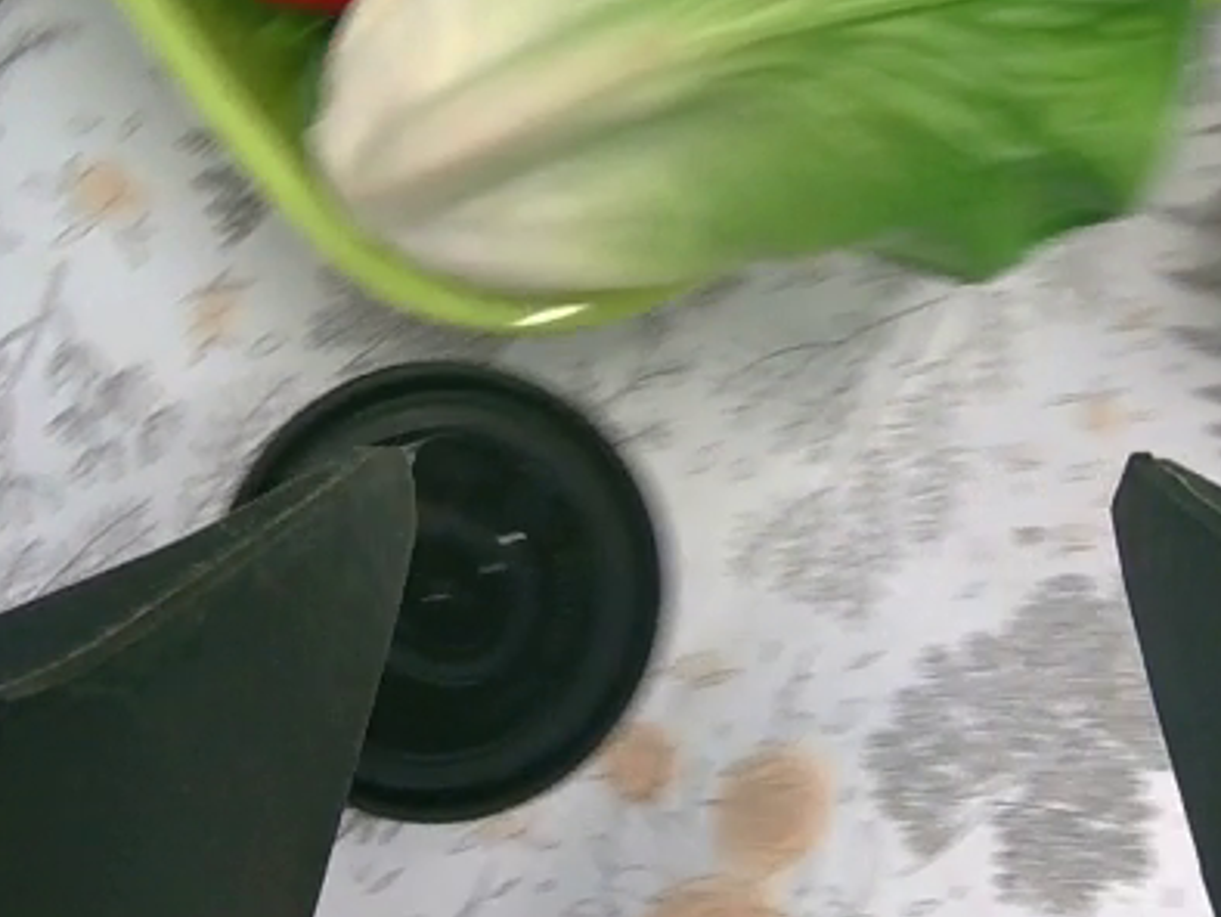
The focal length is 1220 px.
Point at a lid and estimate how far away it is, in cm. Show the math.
Location: (528, 627)
Endpoints: (389, 371), (551, 786)
Size in the image = √((551 − 389)² + (786 − 371)²) = 445 px
Physical size ≈ 8.7 cm
Distance from the camera = focal length × physical size ÷ size in the image = 1220 × 8.7 ÷ 445 = 23.9 cm
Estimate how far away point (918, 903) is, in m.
0.336
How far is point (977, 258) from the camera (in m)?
0.233
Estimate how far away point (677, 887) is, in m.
0.325
